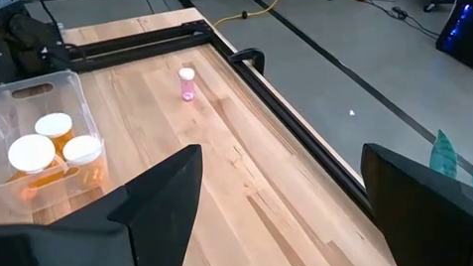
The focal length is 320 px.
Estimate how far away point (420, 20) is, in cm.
313.8
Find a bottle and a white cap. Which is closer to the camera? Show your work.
Bottle: at (83, 149), depth ≈ 42.9 cm
White cap: at (33, 150), depth ≈ 38.4 cm
Compare the depths: 38.4 < 42.9
Closer: white cap
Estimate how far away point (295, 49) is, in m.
2.491
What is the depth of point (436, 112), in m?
2.094
